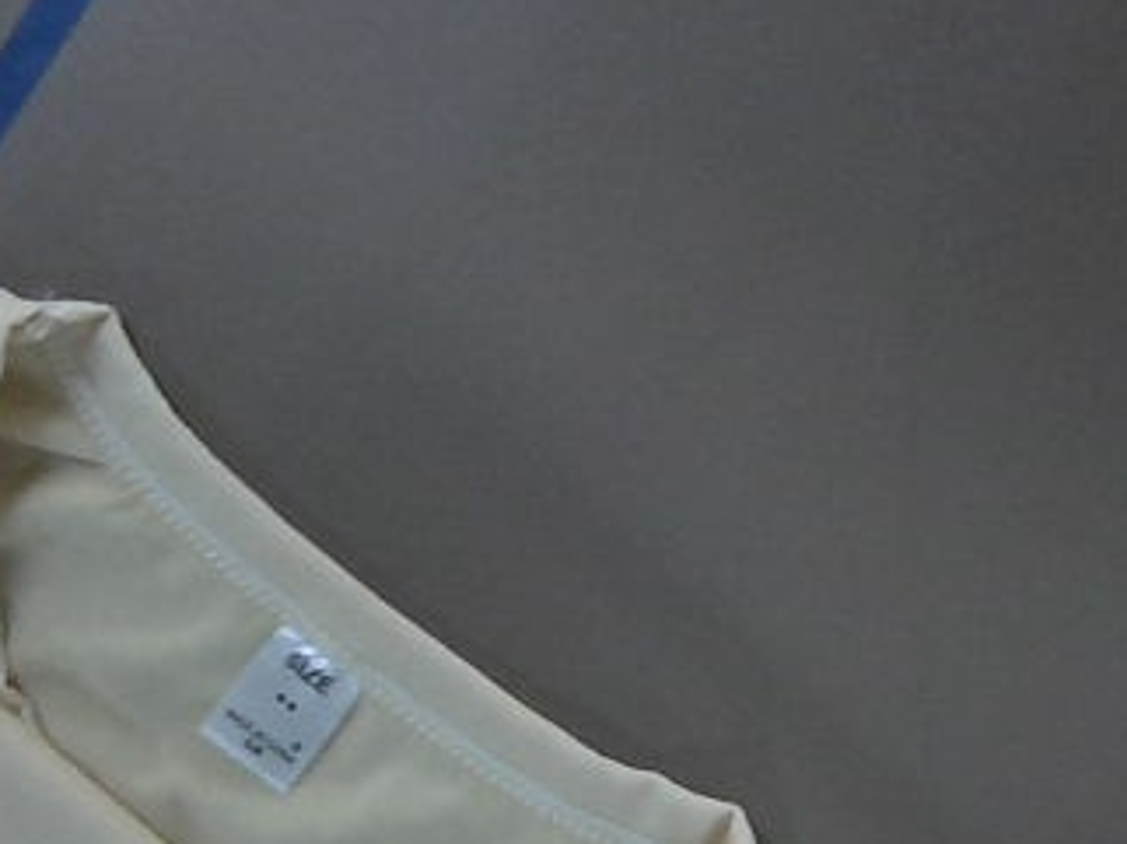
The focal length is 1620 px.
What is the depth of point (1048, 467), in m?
0.29
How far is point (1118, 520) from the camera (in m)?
0.29
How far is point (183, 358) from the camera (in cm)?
31.1
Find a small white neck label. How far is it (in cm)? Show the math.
Pixel: (288, 702)
Endpoints: (243, 762), (325, 653)
Span in the image = √((325 − 243)² + (762 − 653)²) = 136 px
Physical span ≈ 2.6 cm
Distance = focal length × physical span ÷ span in the image = 1620 × 2.6 ÷ 136 = 31.0 cm
